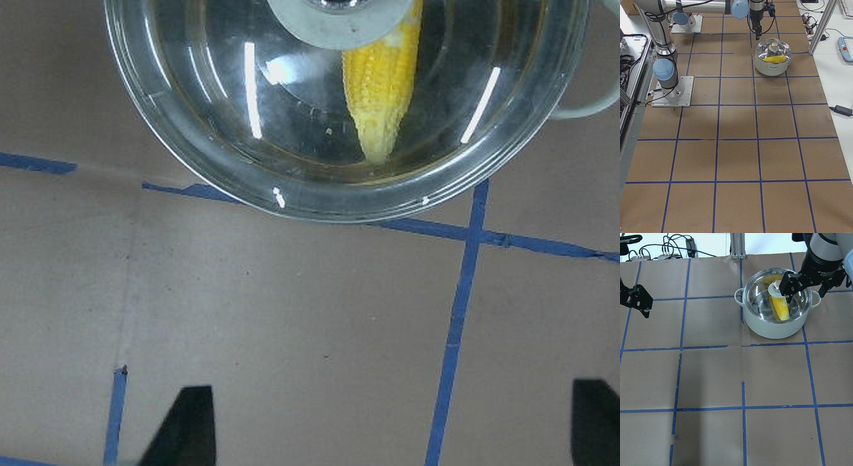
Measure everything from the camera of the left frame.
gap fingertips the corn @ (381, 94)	8.2 inches
